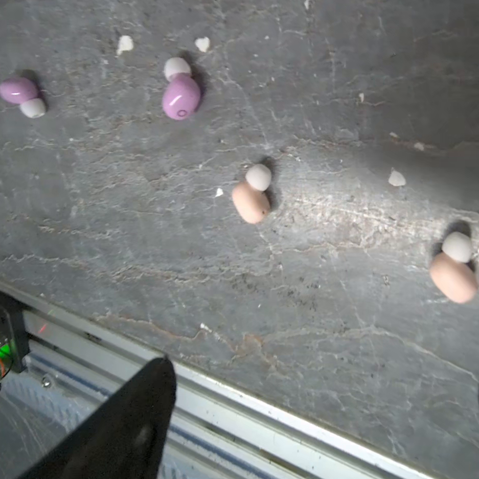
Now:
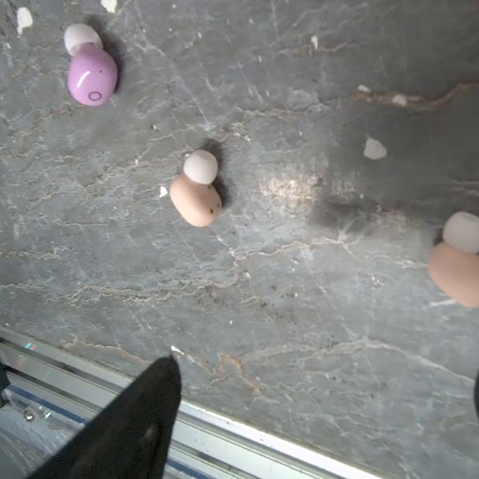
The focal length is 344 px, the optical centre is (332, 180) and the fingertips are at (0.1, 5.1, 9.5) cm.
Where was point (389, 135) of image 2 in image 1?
[409, 170]
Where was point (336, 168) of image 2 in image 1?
[366, 190]
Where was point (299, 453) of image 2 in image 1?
[301, 425]
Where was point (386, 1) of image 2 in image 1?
[417, 78]
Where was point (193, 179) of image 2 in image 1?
[253, 186]
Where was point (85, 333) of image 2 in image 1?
[120, 307]
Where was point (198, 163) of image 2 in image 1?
[257, 174]
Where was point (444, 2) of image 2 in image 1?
[457, 85]
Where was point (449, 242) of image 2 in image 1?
[446, 253]
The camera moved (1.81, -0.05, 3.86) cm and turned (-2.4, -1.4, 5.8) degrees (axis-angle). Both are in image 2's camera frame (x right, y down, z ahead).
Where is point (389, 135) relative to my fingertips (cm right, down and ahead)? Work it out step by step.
Match in image 1: (409, 170)
Lens distortion: small
With the camera's turn undone = (409, 170) rotated by (2.4, 1.4, -5.8) degrees = (416, 147)
Parallax in x = 416 - 389 = 27 px
Pixels from centre = 416 - 332 = 84 px
Depth = (focal length · move right - pixels from centre · move ahead) / parallax = (344 · 1.81 - 84 · 3.86) / 27 = (622.64 - 324.24) / 27 = 298.4 / 27 = 11.1 cm
Right of the camera ≈ 1.9 cm
Down from the camera ≈ -1.3 cm
Offset = (right, down, depth) - fingertips = (1.9, -1.3, 11.1) - (0.1, 5.1, 9.5) = (1.8, -6.4, 1.6) cm
Is that point where the fingertips would close? no
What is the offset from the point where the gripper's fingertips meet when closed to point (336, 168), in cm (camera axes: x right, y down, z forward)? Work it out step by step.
Match in image 1: (366, 190)
Lens distortion: small
With the camera's turn undone = (366, 190) rotated by (2.4, 1.4, -5.8) degrees = (375, 172)
Parallax in x = 375 - 336 = 39 px
Pixels from centre = 375 - 332 = 43 px
Depth = (focal length · move right - pixels from centre · move ahead) / parallax = (344 · 1.81 - 43 · 3.86) / 39 = (622.64 - 165.98) / 39 = 456.66 / 39 = 11.7 cm
Right of the camera = (x - centre x) · depth / focal length = (336 - 332) · 11.7 / 344 = 0.1 cm
Down from the camera = (y - centre y) · depth / focal length = (168 - 180) · 11.7 / 344 = -0.4 cm
Offset = (right, down, depth) - fingertips = (0.1, -0.4, 11.7) - (0.1, 5.1, 9.5) = (0.0, -5.5, 2.2) cm
Is that point where the fingertips would close? no
